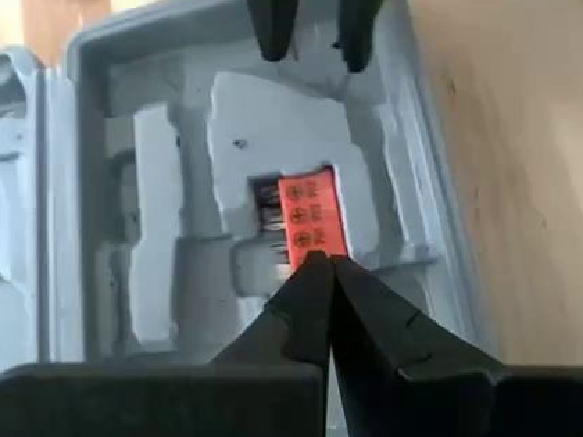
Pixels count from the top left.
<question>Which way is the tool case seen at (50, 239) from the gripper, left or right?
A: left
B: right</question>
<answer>A</answer>
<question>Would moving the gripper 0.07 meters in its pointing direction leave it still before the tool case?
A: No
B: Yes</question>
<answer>A</answer>
